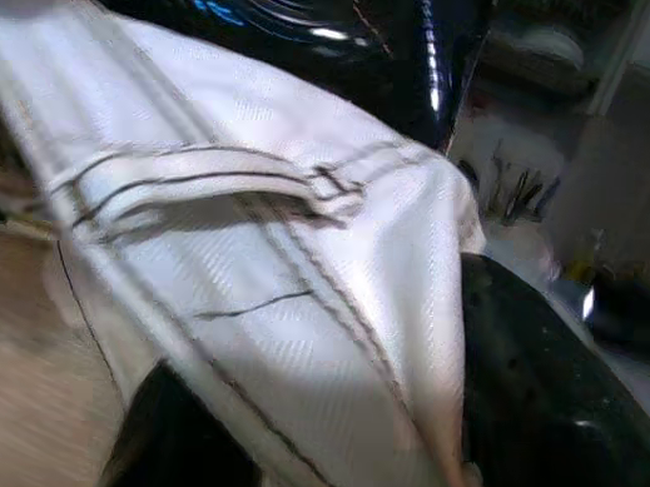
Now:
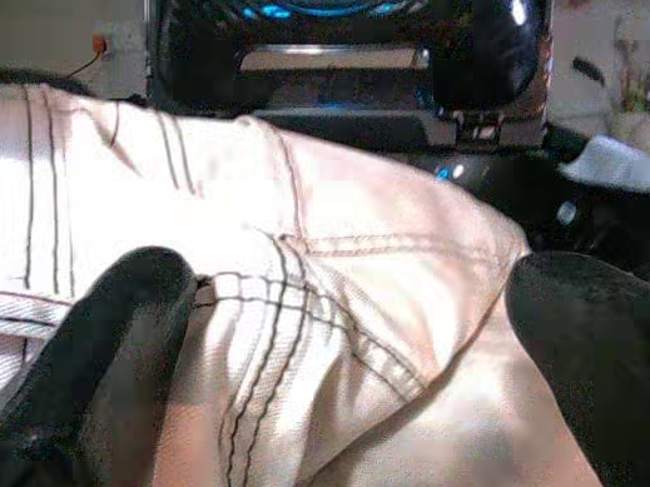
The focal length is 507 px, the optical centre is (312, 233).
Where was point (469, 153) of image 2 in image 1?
hidden
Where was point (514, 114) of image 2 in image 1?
hidden
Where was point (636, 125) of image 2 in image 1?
[493, 231]
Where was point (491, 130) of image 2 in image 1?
hidden
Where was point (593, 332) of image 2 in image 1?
on the gripper
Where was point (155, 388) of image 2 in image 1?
on the gripper
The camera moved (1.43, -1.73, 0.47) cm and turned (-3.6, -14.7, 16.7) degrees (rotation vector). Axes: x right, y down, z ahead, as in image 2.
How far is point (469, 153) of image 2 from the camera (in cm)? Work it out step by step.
Same point in image 1: hidden, so can't triangulate
Depth ≈ 50.6 cm
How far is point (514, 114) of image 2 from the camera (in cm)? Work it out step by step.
Same point in image 1: hidden, so can't triangulate
Depth ≈ 51.4 cm
